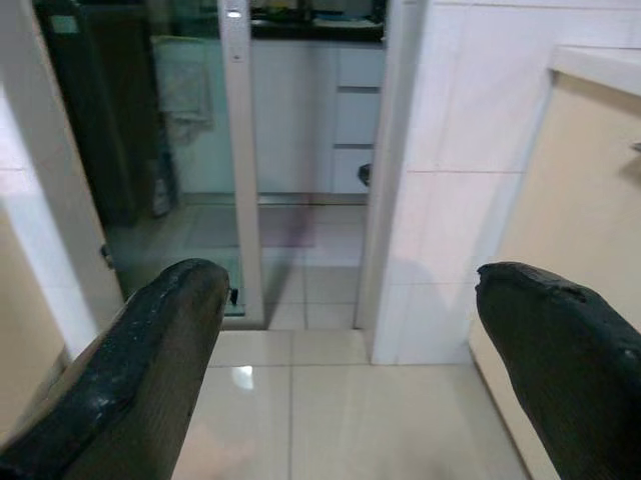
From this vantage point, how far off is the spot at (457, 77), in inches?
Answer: Approximately 25.8 in.
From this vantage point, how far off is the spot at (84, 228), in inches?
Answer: Approximately 34.8 in.
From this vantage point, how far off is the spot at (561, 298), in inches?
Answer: Approximately 2.9 in.
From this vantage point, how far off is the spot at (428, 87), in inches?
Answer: Approximately 26.2 in.
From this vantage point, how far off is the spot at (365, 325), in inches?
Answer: Approximately 40.8 in.
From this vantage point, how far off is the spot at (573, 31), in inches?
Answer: Approximately 24.1 in.
